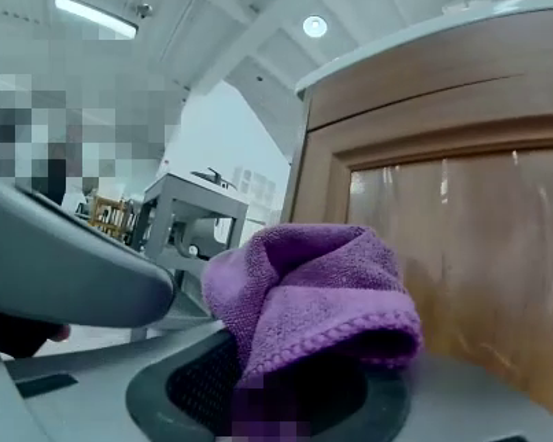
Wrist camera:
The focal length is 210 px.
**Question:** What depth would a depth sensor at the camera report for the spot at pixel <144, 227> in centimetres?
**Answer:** 118.6 centimetres.

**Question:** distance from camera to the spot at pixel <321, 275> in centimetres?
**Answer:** 8.7 centimetres.

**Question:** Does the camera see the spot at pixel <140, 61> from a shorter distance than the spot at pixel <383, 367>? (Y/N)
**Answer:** N.

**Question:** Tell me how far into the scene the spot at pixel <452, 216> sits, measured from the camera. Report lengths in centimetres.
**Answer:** 10.2 centimetres.

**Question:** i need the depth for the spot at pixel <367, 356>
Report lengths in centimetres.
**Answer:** 6.8 centimetres.

